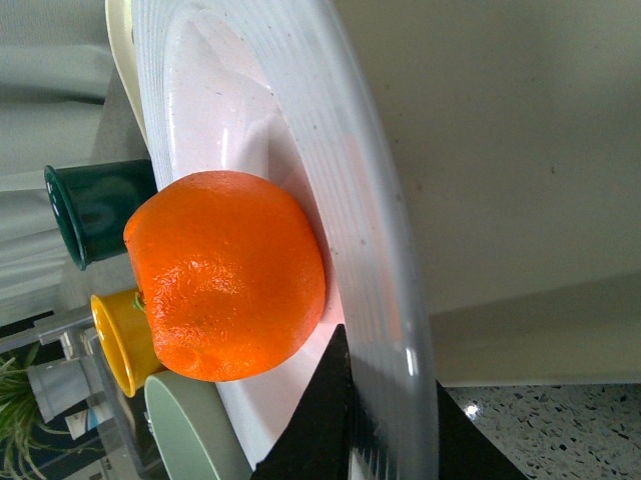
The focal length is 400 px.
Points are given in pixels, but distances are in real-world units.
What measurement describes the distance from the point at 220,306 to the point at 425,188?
0.070m

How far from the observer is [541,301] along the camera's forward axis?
10.6cm

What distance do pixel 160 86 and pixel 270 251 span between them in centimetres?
10.8

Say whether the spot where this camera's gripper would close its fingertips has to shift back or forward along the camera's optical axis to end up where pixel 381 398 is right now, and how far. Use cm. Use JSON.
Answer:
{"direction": "back", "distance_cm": 3.2}

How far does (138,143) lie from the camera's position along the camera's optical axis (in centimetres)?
32.4

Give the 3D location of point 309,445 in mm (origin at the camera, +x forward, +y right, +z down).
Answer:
(62, -2, 32)

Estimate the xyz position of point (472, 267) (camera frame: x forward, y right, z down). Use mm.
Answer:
(116, 44, 7)

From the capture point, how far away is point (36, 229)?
0.724m

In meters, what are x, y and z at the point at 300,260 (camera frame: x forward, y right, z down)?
(0.126, -0.006, 0.005)

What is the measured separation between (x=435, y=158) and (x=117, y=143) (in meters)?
0.353

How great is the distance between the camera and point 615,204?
86 mm

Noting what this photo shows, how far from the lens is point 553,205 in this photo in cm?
9.7

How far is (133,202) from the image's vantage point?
286 millimetres

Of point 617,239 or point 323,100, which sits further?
point 617,239

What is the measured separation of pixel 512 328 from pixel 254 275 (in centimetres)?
7.6

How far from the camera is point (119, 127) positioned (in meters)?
0.353

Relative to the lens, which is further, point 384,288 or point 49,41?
point 49,41

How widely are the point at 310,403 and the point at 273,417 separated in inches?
4.94

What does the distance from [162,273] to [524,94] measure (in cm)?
10.7

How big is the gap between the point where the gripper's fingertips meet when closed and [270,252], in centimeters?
3.7

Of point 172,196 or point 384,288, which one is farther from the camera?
point 172,196

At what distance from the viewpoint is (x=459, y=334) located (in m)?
0.129

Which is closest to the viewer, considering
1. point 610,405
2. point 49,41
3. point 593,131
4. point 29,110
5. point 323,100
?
point 323,100

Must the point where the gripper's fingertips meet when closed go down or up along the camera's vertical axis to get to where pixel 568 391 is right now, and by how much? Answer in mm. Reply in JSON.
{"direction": "down", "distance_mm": 20}

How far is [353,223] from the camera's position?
64 millimetres

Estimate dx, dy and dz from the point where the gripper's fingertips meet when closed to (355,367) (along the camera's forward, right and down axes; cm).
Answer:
(-2.1, -0.1, 0.2)

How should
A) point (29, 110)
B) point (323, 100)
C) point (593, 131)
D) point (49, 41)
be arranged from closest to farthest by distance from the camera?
point (323, 100) < point (593, 131) < point (49, 41) < point (29, 110)
